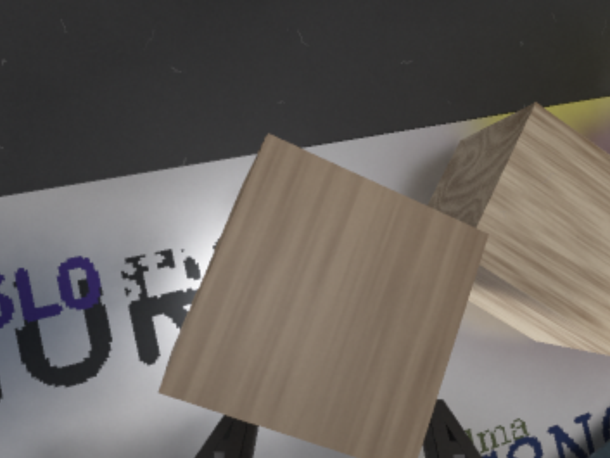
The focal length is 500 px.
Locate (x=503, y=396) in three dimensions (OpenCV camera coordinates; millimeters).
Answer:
(61, 51, 149)

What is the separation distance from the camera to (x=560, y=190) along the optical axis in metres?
0.117

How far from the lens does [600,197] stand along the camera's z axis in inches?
4.70

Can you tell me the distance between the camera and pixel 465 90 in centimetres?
15.6

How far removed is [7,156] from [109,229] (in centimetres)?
3.0

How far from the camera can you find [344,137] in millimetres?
146

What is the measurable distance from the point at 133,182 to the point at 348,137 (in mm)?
61

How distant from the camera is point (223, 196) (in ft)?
0.448

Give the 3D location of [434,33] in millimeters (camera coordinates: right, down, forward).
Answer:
(41, -62, 156)

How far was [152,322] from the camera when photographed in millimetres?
130

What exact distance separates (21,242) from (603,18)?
197mm

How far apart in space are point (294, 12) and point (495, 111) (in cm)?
7.0

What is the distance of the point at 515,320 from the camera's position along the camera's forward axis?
0.142 metres

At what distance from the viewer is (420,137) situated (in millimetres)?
150
